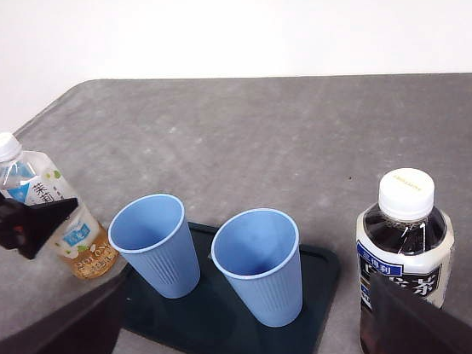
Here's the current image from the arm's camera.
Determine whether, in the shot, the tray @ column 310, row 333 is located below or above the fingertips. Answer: below
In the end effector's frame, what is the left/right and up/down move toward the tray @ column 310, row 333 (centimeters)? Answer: right 6.2cm, then down 19.8cm
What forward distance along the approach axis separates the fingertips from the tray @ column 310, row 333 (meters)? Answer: 0.205m
